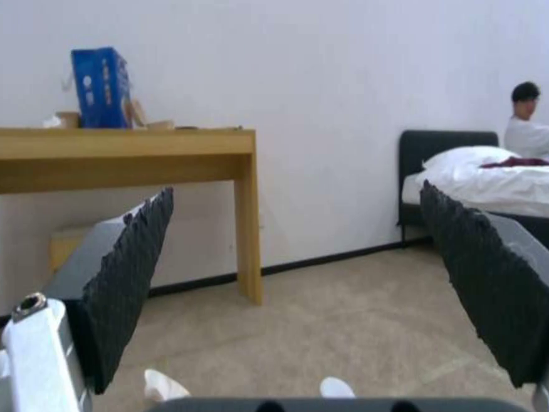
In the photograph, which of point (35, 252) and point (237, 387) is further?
point (35, 252)

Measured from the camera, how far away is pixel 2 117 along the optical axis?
1.70 meters

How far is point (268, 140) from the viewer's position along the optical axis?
2.31m

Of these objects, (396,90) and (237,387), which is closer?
(237,387)

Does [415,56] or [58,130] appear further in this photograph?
[415,56]

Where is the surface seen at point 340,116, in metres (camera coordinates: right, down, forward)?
(0.555, -0.559, 2.548)

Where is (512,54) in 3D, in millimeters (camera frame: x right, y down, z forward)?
(2682, -1281, 3394)

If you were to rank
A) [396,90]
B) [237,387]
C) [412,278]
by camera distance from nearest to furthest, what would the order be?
[237,387] → [412,278] → [396,90]

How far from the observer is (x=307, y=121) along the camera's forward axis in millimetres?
2431

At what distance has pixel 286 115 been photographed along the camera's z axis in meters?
2.36

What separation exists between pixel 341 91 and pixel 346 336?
1622 millimetres

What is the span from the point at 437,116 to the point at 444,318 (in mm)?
1936

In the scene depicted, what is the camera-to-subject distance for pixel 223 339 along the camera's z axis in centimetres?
148.5

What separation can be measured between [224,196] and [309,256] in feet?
2.55

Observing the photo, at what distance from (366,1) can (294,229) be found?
1601 mm

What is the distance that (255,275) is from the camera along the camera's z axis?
6.058 ft

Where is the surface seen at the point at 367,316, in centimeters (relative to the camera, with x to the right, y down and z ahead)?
(49.7, 44.3, 163.0)

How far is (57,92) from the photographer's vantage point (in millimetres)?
1790

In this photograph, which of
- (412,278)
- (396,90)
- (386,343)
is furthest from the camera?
(396,90)

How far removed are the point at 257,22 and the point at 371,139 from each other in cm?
122.2

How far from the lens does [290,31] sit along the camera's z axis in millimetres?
2344

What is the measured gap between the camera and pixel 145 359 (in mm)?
1356

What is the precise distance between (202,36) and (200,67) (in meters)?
0.16
